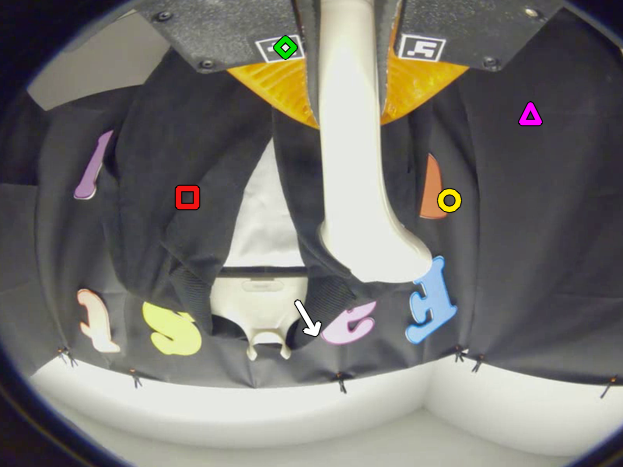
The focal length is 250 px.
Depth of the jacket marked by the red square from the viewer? 21.8 centimeters.
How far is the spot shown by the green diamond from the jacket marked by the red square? 19.6 centimeters.
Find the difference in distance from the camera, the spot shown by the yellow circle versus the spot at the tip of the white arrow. 54.1 centimeters.
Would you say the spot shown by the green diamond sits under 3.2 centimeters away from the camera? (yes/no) No.
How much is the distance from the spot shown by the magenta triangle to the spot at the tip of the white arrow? 94.6 centimeters.
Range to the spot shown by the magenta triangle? 48.3 centimeters.
